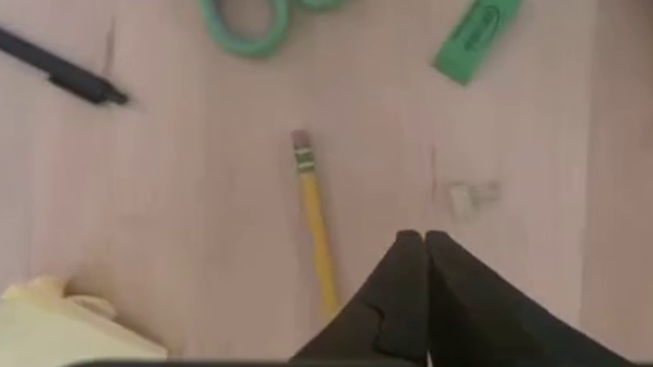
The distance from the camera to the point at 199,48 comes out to 0.264 m.
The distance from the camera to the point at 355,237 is 0.257 m.
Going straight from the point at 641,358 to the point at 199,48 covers 0.266 m.
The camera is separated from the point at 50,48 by 0.273 m.
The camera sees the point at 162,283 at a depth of 0.270 m.
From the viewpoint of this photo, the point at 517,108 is 0.246 m away.
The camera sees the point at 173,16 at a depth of 0.265 m.
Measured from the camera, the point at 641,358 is 0.242 m away.
